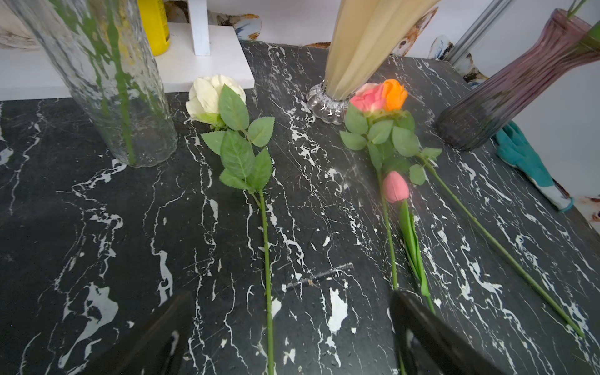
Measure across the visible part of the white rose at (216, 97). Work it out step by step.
Physical size ≈ 7.0 cm
Opposite edges: (206, 122), (225, 76)
Apparent size = √((225 − 206)² + (122 − 76)²) = 50 px
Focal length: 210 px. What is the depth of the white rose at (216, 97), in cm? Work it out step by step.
Depth = focal length × physical size / apparent size = 210 × 7.0 / 50 = 29.4 cm
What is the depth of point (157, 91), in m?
0.21
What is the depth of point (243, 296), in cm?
22.5
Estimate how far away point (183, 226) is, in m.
0.24
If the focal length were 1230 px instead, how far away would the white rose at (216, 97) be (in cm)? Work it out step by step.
Depth = focal length × physical size / apparent size = 1230 × 7.0 / 50 = 172.2 cm
